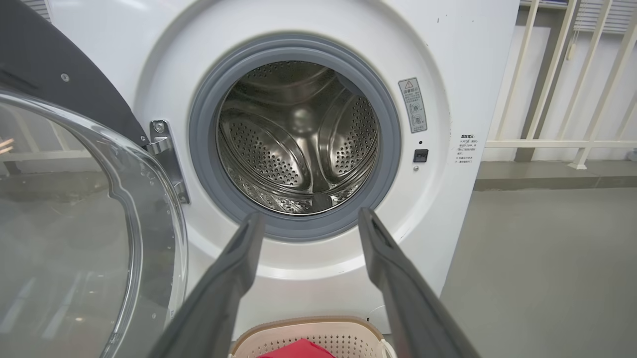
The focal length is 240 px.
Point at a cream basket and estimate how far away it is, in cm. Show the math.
Pixel: (308, 333)
Opposite edges: (240, 336), (383, 336)
Apparent size = 383 - 240 = 143 px
Actual size ≈ 25.8 cm
Distance from the camera = focal length · actual size / apparent size = 240 · 25.8 / 143 = 43.3 cm
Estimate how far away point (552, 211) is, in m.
1.042
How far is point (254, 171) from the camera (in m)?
0.677
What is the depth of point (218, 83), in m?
0.321
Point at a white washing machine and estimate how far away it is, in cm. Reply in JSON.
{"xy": [473, 74], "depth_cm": 31.7}
